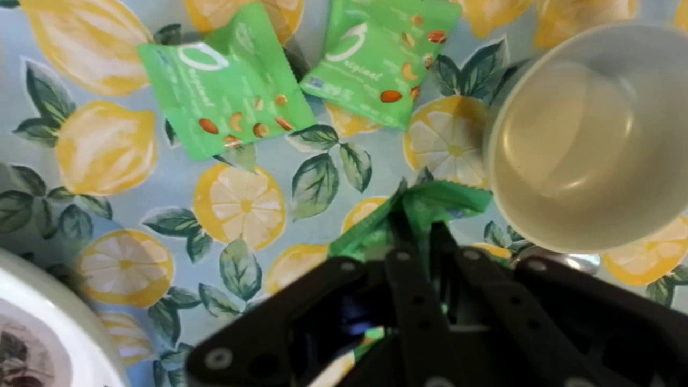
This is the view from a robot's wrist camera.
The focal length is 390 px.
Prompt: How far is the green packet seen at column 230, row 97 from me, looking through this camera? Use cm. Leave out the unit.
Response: 26.7

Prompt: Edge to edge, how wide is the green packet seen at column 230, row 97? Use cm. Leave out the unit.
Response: 9.6

